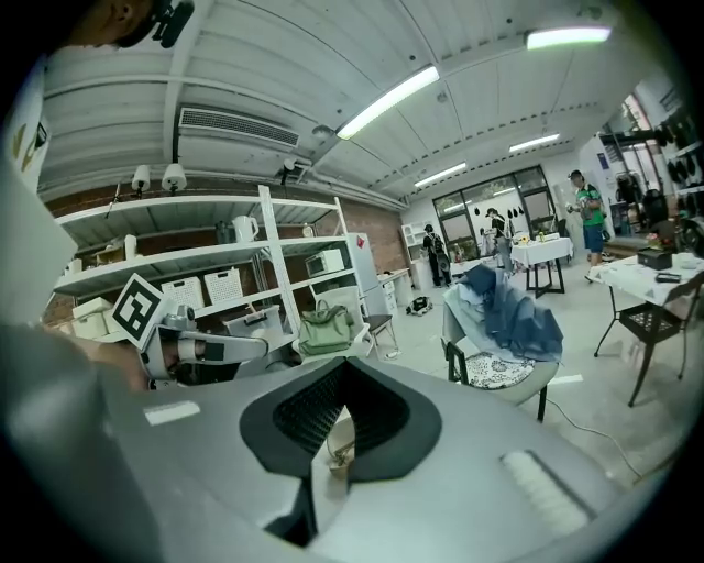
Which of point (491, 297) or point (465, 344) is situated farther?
point (465, 344)

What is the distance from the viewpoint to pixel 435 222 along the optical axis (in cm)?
456.9

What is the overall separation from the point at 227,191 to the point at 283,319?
170.7cm

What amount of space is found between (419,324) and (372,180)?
3210 mm

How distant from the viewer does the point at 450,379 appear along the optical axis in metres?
0.647

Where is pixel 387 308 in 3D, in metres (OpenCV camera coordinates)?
(0.602, 0.500, 2.593)

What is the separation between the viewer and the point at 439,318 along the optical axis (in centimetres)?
220.2

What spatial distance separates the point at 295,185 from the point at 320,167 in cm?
65.3

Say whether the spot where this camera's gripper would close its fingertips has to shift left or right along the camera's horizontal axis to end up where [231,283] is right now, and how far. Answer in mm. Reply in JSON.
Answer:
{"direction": "left", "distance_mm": 869}

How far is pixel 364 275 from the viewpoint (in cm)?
222.6

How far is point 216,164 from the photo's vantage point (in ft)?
4.476

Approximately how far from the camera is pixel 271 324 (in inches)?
47.59

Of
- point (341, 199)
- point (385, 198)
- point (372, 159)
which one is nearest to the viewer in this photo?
point (372, 159)

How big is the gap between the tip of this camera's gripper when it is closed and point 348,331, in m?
1.221

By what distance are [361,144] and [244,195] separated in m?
1.872

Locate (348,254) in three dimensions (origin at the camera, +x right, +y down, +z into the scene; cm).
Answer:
(-2.4, -28.7, 209.1)

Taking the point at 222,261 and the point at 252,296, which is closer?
the point at 252,296

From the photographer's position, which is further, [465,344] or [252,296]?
[252,296]

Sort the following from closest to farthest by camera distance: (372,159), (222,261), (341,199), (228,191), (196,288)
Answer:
1. (196,288)
2. (222,261)
3. (228,191)
4. (372,159)
5. (341,199)

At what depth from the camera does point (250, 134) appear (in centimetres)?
119.8

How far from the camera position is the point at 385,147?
2.354 metres

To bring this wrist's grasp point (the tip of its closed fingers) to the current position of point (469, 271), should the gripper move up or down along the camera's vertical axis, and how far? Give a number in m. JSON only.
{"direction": "up", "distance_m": 0.083}

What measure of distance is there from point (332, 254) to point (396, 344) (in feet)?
4.127

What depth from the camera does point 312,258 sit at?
197.7cm

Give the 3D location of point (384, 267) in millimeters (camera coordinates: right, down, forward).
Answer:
(806, -221, 3837)

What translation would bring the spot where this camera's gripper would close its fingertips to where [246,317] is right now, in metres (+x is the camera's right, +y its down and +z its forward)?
(-0.722, 0.231, 0.946)

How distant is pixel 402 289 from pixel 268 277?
241.9cm
